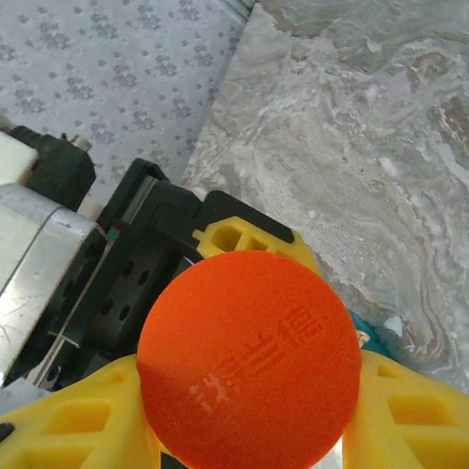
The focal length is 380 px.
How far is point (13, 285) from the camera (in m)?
0.08
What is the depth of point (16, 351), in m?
0.08
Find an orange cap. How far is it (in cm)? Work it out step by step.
Location: (249, 359)
Edges: (138, 360), (361, 360)
Apparent span = 361 - 138 = 223 px
True span ≈ 4.4 cm
Distance = focal length * true span / apparent span = 380 * 4.4 / 223 = 7.5 cm
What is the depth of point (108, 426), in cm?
6.2
